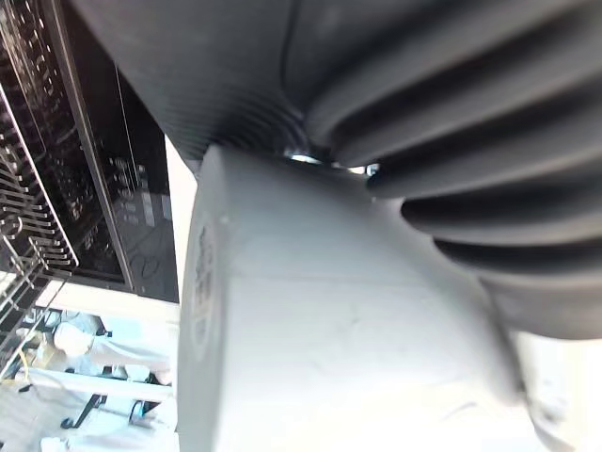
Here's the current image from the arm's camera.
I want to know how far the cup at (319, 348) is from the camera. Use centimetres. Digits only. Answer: 6.1
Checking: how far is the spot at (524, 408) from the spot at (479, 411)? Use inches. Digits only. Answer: 0.6
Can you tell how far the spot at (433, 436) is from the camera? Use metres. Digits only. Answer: 0.066
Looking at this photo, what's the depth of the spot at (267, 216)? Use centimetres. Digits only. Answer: 6.7
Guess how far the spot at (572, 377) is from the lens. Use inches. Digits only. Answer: 2.6
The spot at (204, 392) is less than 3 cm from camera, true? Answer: No
